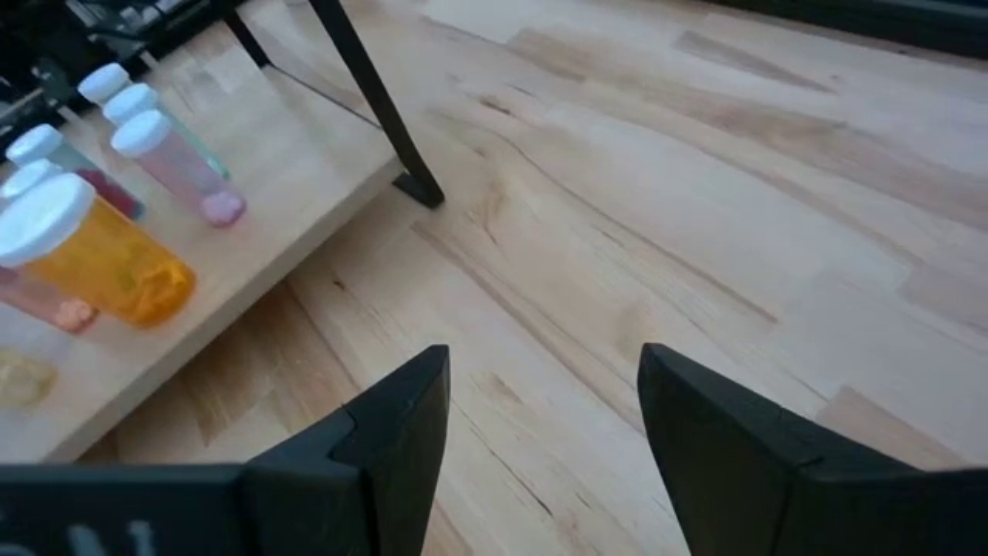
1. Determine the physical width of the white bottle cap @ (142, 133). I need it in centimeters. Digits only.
2.6
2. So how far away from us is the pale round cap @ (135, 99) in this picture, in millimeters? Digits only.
258
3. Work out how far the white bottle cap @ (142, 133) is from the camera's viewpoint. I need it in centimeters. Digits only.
23.5
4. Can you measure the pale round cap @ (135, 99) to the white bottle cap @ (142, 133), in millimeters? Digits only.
39
